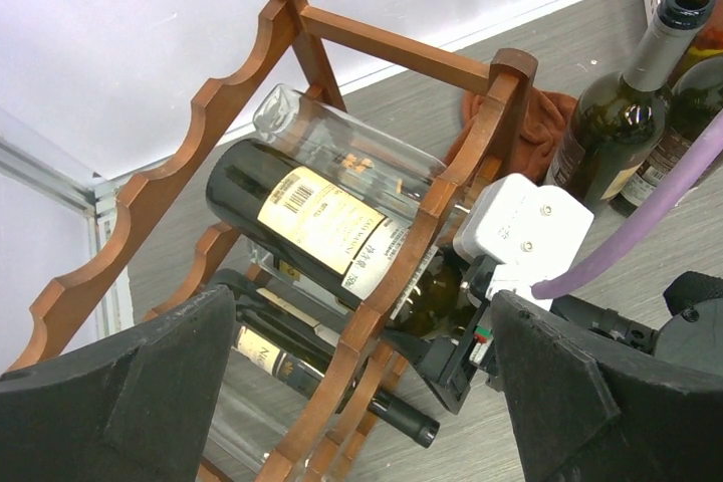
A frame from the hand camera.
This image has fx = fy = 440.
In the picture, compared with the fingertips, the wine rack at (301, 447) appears lower.
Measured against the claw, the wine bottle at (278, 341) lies left.
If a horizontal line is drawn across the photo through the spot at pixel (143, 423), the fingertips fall above it.
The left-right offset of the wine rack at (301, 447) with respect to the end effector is 3.6 cm left.
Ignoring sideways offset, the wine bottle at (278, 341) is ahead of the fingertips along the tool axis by 12.9 cm.
